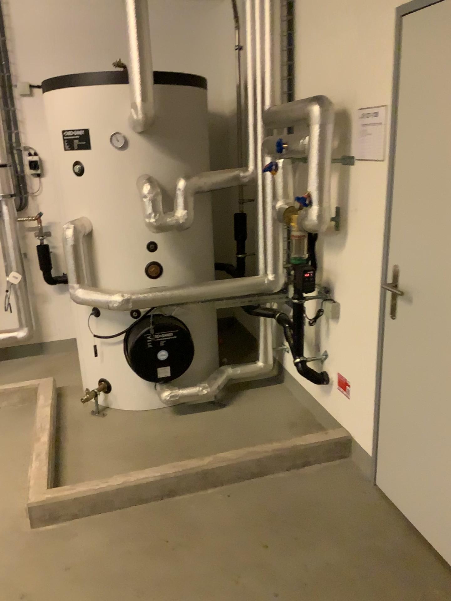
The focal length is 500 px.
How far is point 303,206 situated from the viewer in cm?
233

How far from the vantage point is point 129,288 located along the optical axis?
2.84m

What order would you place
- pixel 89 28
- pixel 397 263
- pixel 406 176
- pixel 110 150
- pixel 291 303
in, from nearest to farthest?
pixel 406 176
pixel 397 263
pixel 110 150
pixel 291 303
pixel 89 28

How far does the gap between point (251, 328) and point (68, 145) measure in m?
2.04

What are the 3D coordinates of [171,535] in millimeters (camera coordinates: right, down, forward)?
(-224, 1020, 2113)

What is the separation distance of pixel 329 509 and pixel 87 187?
2.07 m

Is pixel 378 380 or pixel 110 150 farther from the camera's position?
pixel 110 150

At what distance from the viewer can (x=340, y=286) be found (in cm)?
253

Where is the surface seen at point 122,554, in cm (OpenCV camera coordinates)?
(-41, 105, 203)

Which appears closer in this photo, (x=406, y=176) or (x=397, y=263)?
(x=406, y=176)

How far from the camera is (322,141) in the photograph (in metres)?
2.21

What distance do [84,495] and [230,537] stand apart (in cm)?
67

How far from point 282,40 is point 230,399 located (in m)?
2.11

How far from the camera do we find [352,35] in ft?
7.18

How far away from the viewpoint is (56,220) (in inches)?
122

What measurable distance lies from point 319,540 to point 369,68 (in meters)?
1.98

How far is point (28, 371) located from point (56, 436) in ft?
3.97

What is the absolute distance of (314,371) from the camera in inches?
115

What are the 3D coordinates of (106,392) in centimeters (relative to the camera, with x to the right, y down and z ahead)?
(-76, 63, 319)

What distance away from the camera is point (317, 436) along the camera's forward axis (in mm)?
2580

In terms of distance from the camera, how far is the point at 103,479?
92.6 inches

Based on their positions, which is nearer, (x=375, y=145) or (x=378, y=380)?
(x=375, y=145)

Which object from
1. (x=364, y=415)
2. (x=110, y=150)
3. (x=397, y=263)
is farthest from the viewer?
(x=110, y=150)
